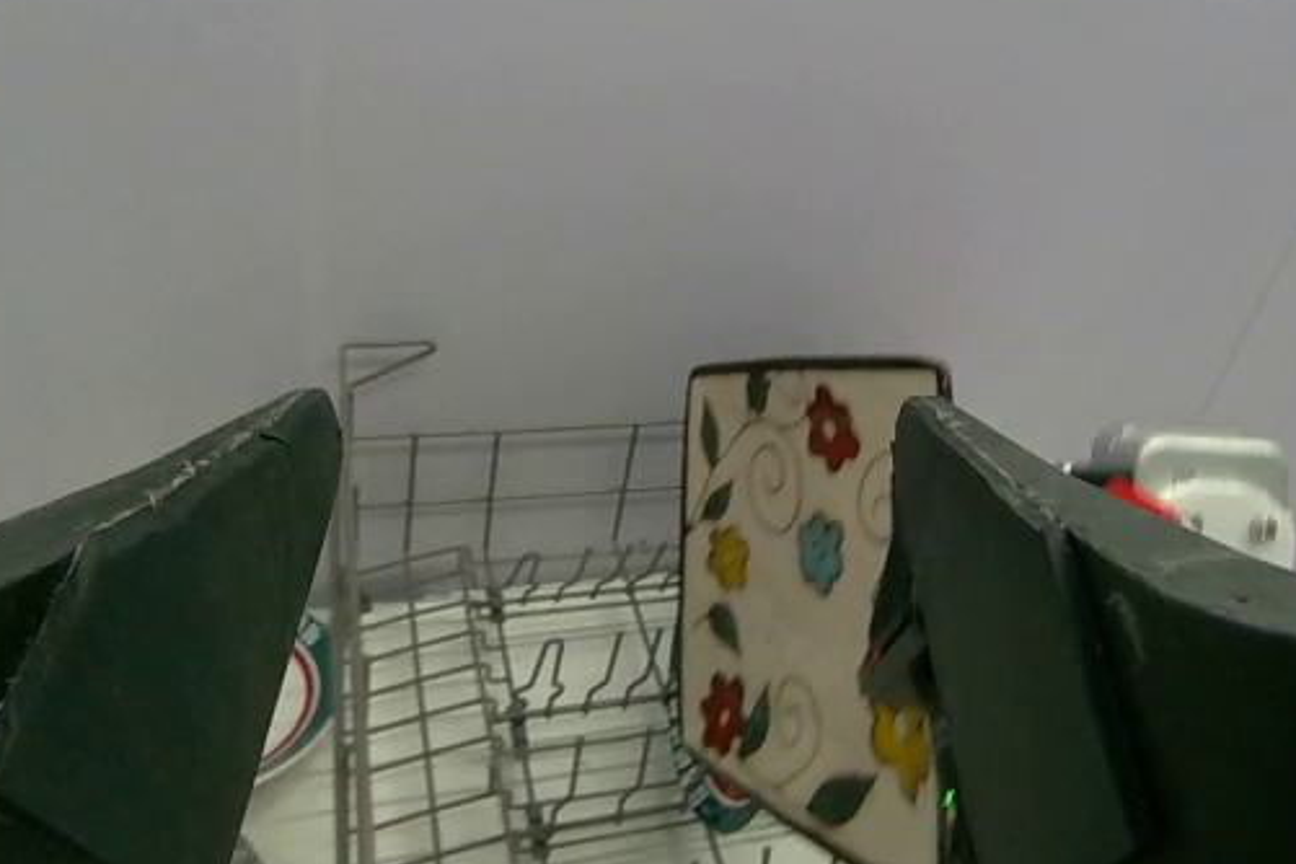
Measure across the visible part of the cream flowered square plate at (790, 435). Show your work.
Real span ≈ 21.2 cm
Opposite edges: (813, 360), (813, 836)
Span in the image = 836 − 360 = 476 px
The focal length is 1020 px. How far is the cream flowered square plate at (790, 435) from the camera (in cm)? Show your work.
Depth = focal length × real span ÷ span in the image = 1020 × 21.2 ÷ 476 = 45.4 cm
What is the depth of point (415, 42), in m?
0.60
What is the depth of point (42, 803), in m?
0.08
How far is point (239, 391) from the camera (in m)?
0.69
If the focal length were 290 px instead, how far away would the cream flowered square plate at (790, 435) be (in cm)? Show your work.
Depth = focal length × real span ÷ span in the image = 290 × 21.2 ÷ 476 = 12.9 cm
